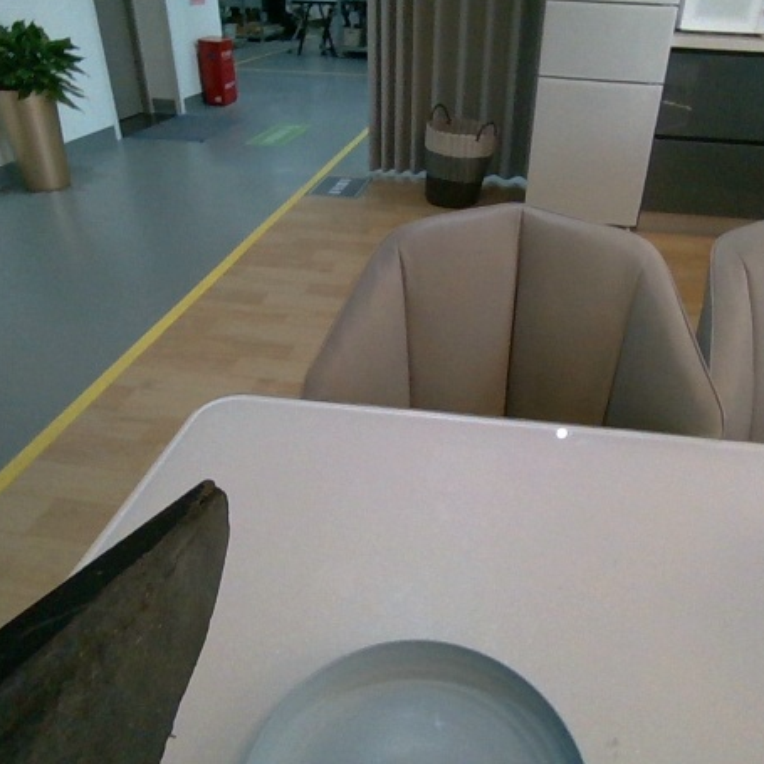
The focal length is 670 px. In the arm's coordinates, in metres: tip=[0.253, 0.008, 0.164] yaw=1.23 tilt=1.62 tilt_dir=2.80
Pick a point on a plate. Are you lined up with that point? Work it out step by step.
Plate: at (405, 714)
Where the gripper would land if lowered straight down: below the image
Offset right in the image ≈ -0.020 m
Offset up in the image ≈ 0.200 m
Image right, in the arm's axes = (cos(yaw), sin(yaw)) = (cos(1.23), sin(1.23)) = (0.334, 0.942)
Image up, in the arm's axes = (-sin(yaw), cos(yaw)) = (-0.942, 0.334)
Move = offset right × image right + offset up × image up = -0.020 × (0.334, 0.942) + 0.200 × (-0.942, 0.334) = (-0.195, 0.048) m
Goal = tip + move = (0.253, 0.008) + (-0.195, 0.048) = (0.058, 0.056) m
Length of the move = √((-0.195)² + 0.048²) = 0.201 m
Lined up (within 0.02 m)? 0.201 ≥ 0.02, so no
